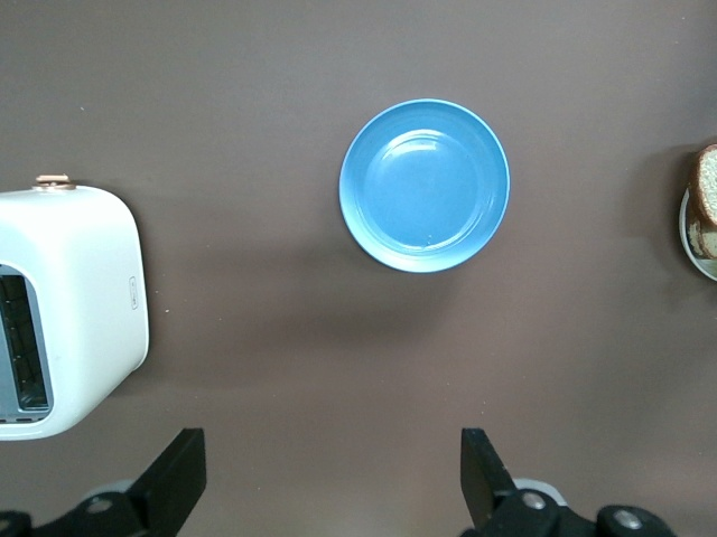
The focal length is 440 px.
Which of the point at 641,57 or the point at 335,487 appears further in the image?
the point at 335,487

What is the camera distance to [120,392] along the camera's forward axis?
1.856ft

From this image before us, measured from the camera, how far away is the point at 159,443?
589 mm

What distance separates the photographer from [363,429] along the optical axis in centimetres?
60.4

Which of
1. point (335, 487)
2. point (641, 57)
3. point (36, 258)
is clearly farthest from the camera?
point (335, 487)

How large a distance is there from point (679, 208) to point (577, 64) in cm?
23.0

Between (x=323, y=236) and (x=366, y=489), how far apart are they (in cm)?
37.8

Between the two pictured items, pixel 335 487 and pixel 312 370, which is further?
pixel 335 487

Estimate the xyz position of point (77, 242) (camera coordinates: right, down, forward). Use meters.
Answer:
(-0.259, -0.028, 0.391)

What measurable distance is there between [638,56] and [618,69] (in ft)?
0.08

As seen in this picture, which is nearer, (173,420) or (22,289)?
(22,289)

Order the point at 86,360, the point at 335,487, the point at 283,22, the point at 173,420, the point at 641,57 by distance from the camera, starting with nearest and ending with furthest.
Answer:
1. the point at 86,360
2. the point at 283,22
3. the point at 641,57
4. the point at 173,420
5. the point at 335,487

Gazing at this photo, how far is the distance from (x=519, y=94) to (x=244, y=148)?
0.33 metres

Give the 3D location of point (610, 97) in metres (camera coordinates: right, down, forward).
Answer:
(0.294, -0.209, 0.511)

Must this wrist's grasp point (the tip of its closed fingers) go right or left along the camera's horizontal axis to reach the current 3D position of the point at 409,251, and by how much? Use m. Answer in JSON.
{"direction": "right", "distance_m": 0.067}

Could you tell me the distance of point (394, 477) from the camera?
62.7 cm

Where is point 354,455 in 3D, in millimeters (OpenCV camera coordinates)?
(-12, 259, 613)

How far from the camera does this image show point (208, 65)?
475mm

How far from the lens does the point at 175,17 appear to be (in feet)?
1.51

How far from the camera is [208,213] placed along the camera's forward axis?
0.52 meters

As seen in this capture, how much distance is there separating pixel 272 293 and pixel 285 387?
0.13 metres

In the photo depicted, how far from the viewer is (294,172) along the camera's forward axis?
1.673 feet

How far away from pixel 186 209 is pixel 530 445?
1.872 ft

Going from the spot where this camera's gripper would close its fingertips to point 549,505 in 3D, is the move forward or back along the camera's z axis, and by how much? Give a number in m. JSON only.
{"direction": "back", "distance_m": 0.062}

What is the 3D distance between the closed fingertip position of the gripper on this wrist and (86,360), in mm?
344

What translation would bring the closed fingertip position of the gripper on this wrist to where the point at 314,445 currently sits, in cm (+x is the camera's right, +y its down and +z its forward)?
(-5.7, 17.9, 44.1)

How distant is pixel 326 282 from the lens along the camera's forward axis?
546 mm
